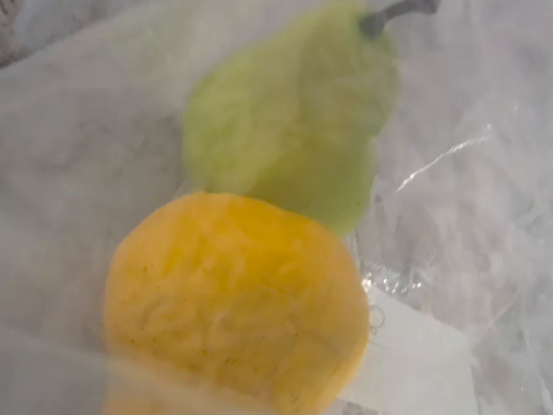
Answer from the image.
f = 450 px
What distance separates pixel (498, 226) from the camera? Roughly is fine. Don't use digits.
Thirty centimetres.
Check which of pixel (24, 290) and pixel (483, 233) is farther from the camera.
Pixel (483, 233).
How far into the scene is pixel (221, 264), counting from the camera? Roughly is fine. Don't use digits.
Twelve centimetres.
